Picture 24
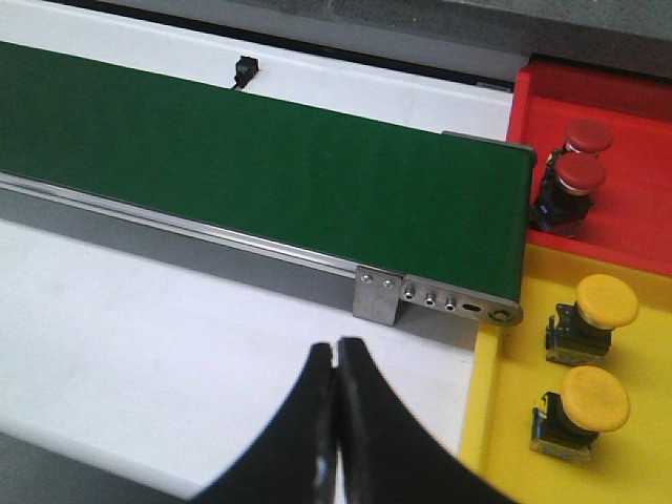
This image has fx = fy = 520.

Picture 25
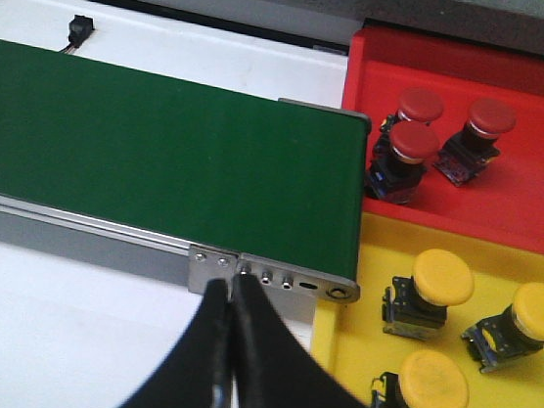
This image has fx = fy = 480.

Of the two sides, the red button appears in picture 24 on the right.
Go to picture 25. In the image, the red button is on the right.
